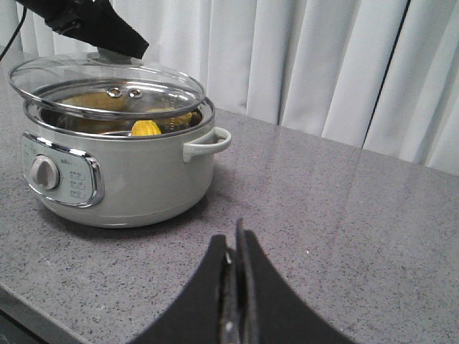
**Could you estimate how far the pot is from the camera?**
14.9 inches.

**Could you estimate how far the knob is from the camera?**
15.2 inches.

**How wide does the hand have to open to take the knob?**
1.4 inches.

